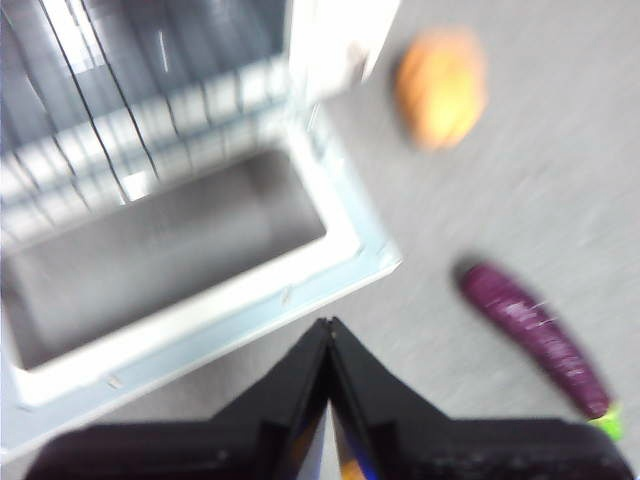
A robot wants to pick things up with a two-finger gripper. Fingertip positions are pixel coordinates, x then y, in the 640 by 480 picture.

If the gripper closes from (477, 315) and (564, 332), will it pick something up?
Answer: No

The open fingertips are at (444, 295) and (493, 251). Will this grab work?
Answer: No

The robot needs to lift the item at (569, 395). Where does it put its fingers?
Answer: [[520, 371], [565, 318]]

